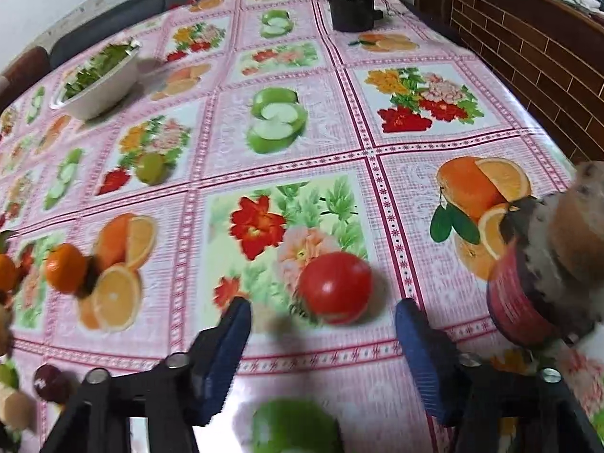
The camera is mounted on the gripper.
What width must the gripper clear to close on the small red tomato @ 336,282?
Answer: The width of the small red tomato @ 336,282 is 3.1 centimeters.
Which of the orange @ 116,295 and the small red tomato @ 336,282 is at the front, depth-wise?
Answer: Of the orange @ 116,295 and the small red tomato @ 336,282, the shallower in depth is the small red tomato.
